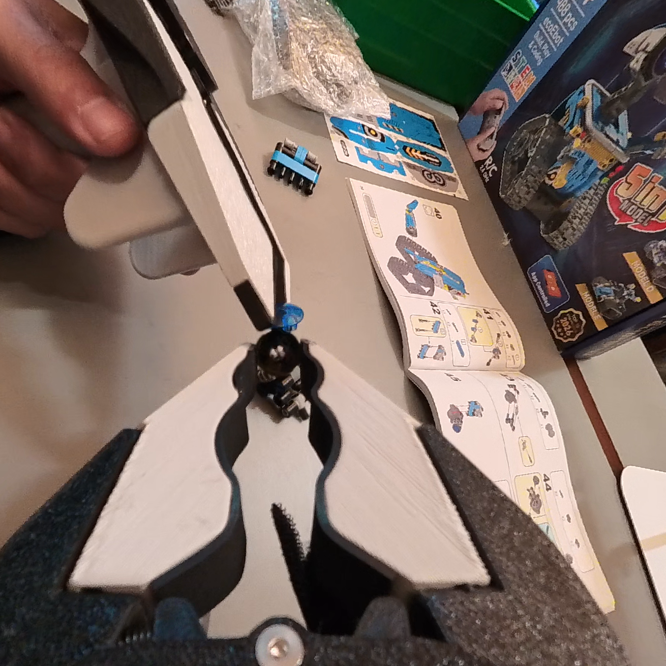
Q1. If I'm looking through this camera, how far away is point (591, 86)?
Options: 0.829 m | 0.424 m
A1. 0.424 m

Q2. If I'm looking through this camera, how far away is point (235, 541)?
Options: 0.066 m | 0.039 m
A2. 0.066 m

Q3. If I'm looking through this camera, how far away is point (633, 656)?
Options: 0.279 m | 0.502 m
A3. 0.279 m

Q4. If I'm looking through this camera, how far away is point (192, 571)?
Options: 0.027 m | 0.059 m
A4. 0.059 m

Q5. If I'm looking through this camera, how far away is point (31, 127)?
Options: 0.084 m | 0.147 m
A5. 0.147 m

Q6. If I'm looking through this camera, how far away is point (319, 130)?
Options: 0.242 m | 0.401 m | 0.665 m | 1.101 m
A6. 0.401 m

